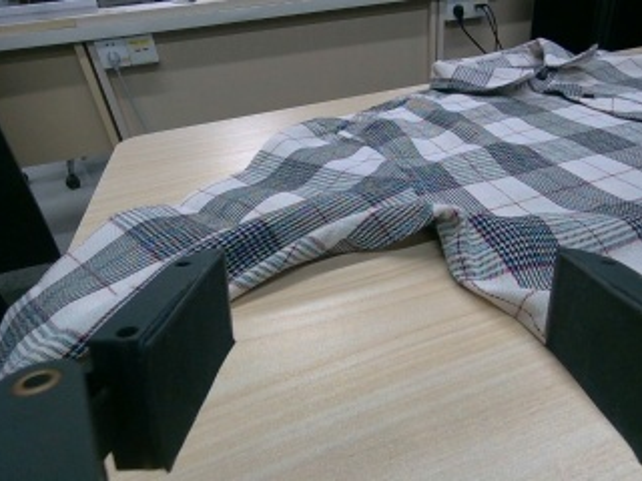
What's the depth to point <143, 277>?
A) 134 millimeters
B) 80 millimeters
C) 223 millimeters
Answer:
C
What's the z-distance of point <434, 209> from the camera?
A) 72 millimeters
B) 362 millimeters
C) 211 millimeters
D) 123 millimeters
Answer:
C
What's the straight distance from point <422, 301> over to point <183, 97>?
A) 2170 millimeters
B) 3105 millimeters
C) 1516 millimeters
Answer:
C
How far would I have to move to get from point <129, 261> to point <504, 31> in a straight line?
A) 1830 millimeters
B) 909 millimeters
C) 451 millimeters
Answer:
A
Is point <183, 97> out past 3000 millimeters from the camera?
A) No
B) Yes
Answer:
A
